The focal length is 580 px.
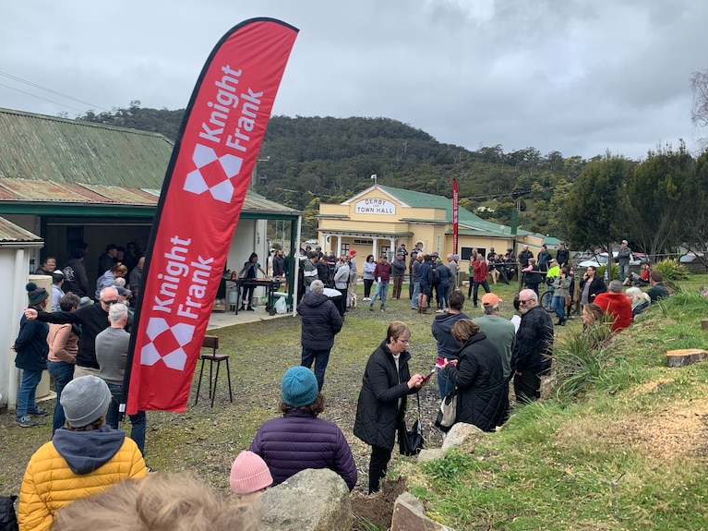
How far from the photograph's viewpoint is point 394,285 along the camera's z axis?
2029 centimetres

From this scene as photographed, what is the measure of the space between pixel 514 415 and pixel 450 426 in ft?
1.91

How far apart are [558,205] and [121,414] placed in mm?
59988

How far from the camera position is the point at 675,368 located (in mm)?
5886

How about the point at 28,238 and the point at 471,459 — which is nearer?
the point at 471,459

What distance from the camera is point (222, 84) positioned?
498 centimetres

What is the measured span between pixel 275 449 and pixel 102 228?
47.4 ft

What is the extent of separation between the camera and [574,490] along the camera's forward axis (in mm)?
3505

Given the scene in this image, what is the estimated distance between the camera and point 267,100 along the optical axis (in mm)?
5276

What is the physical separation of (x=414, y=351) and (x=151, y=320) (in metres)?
7.63

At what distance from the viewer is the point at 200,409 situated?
779 cm

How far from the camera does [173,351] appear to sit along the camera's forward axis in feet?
16.1

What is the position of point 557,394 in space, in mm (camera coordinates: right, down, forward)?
(2005, 1277, 5759)

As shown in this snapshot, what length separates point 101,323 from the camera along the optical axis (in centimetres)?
604

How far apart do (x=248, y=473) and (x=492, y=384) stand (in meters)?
2.91

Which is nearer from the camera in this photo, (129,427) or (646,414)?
(646,414)

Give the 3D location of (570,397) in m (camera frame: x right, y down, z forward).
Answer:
(2.11, 1.29, 5.68)

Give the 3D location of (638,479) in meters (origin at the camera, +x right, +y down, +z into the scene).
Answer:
(1.71, 1.29, 3.52)

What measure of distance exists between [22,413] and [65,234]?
877 cm

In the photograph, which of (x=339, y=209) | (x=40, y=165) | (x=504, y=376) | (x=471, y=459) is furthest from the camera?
(x=339, y=209)

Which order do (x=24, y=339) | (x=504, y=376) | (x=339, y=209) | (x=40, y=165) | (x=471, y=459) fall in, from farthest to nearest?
(x=339, y=209) → (x=40, y=165) → (x=24, y=339) → (x=504, y=376) → (x=471, y=459)

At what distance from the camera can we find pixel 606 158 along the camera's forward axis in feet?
115

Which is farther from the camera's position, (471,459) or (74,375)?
(74,375)
